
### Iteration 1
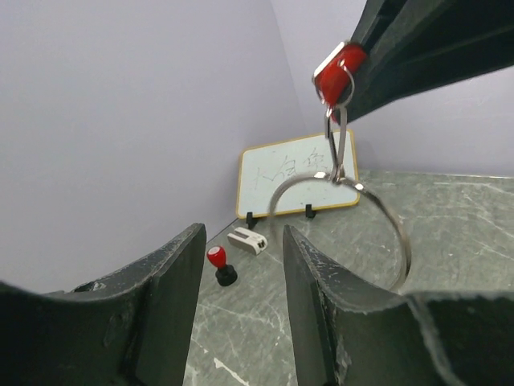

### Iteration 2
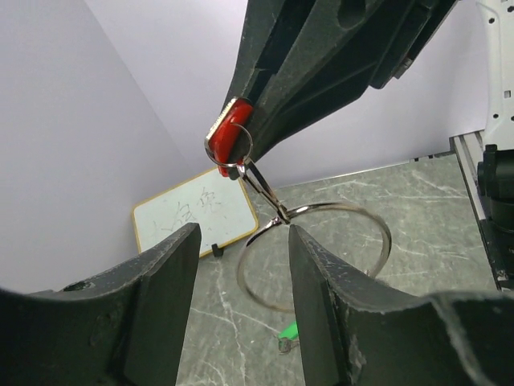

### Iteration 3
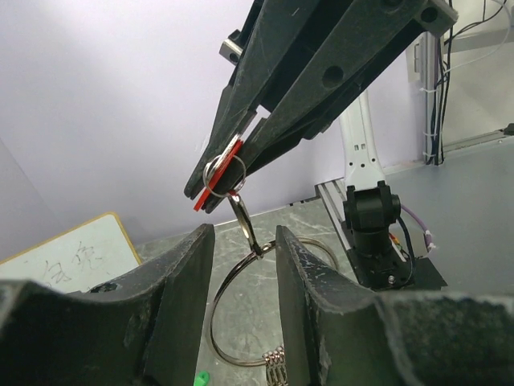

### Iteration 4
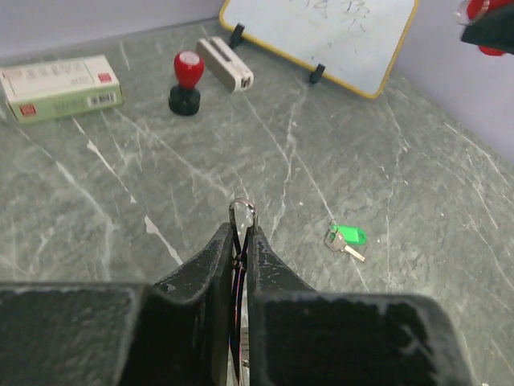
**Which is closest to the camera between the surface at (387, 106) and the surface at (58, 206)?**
The surface at (58, 206).

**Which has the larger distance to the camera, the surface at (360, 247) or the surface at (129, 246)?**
The surface at (360, 247).

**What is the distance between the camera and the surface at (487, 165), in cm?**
55.7 centimeters.

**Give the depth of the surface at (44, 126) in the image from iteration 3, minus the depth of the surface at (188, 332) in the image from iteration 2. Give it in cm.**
15.6 centimeters.

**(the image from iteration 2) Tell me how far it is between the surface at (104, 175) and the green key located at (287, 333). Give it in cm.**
56.4 centimeters.

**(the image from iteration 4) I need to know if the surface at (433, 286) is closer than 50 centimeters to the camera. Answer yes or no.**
Yes.

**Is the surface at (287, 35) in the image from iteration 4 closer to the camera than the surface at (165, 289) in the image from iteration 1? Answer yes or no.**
No.

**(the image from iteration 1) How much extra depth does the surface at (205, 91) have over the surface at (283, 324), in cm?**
27.0 centimeters.

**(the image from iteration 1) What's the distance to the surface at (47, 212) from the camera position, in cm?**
57.0 centimeters.

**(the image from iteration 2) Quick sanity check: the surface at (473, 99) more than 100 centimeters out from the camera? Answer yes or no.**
No.

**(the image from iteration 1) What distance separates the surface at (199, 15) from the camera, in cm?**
71.8 centimeters.

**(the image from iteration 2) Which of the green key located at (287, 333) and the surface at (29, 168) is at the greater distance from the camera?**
The surface at (29, 168).

